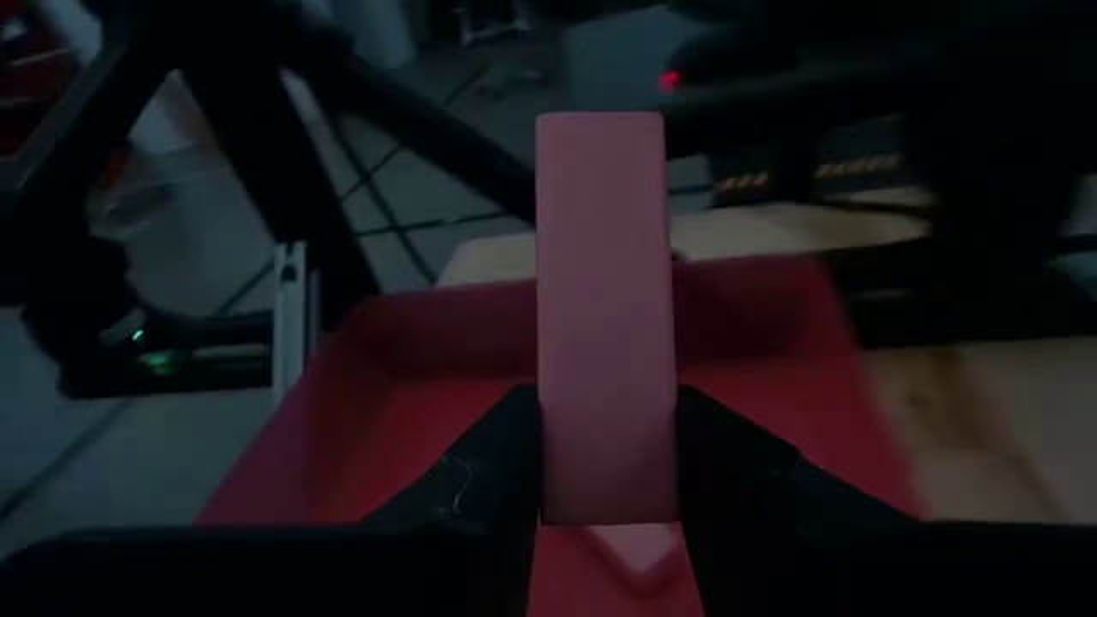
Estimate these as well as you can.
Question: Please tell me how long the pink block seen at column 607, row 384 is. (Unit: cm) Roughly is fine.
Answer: I'd guess 8 cm.

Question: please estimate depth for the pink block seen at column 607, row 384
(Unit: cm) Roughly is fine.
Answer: Roughly 10 cm from the viewpoint.

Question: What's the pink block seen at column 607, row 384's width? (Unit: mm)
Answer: Close to 24 mm.

